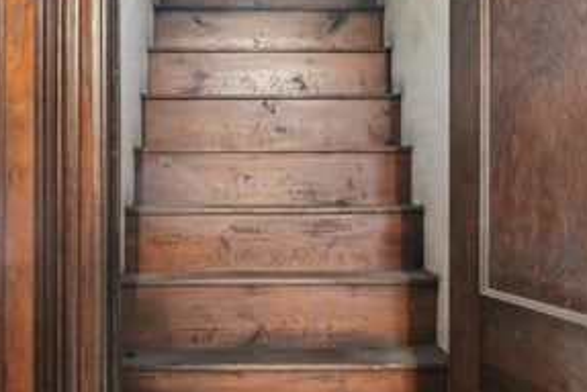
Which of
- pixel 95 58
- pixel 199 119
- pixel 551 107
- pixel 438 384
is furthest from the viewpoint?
pixel 199 119

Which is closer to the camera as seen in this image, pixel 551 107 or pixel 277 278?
pixel 551 107

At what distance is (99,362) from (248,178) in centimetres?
121

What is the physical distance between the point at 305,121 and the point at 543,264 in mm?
1681

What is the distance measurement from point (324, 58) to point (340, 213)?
2.77ft

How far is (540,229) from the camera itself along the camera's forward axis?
1.30m

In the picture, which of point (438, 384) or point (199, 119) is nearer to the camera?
point (438, 384)

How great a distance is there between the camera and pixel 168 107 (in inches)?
113

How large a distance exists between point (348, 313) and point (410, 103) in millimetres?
839

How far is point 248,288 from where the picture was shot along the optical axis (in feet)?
7.50

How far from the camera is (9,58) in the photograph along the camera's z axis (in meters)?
1.39

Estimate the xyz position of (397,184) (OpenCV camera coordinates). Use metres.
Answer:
(0.38, -0.04, 2.74)

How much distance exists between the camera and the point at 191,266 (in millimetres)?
2486

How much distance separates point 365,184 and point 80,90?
1415 mm

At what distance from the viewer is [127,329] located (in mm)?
2274

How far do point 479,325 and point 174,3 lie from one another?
2.43 m

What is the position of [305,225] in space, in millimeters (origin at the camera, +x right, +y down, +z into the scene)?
(39, 96, 2503)

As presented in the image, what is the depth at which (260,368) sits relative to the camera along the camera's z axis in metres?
2.10

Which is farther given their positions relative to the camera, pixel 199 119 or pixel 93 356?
pixel 199 119

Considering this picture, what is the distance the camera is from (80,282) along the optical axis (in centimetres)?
156

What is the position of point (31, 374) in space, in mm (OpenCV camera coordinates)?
(-503, 341, 1439)

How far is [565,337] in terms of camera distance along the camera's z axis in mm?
1226

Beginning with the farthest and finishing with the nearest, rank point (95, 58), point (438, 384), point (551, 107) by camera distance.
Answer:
1. point (438, 384)
2. point (95, 58)
3. point (551, 107)
